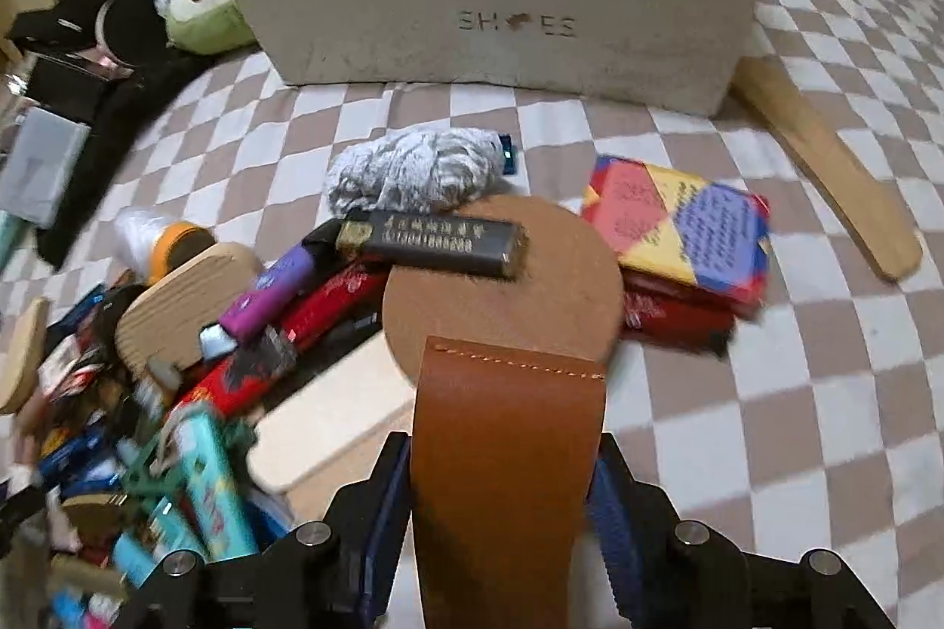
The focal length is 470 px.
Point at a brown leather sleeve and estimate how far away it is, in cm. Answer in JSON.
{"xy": [507, 425], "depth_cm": 10.0}
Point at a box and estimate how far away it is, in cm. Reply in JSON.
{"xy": [687, 238], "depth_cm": 18.6}
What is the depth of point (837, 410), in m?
0.165
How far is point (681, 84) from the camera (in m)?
0.221
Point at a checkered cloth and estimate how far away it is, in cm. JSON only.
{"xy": [759, 449], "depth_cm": 16.6}
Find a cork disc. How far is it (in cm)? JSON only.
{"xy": [562, 306], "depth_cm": 17.4}
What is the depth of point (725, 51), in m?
0.191
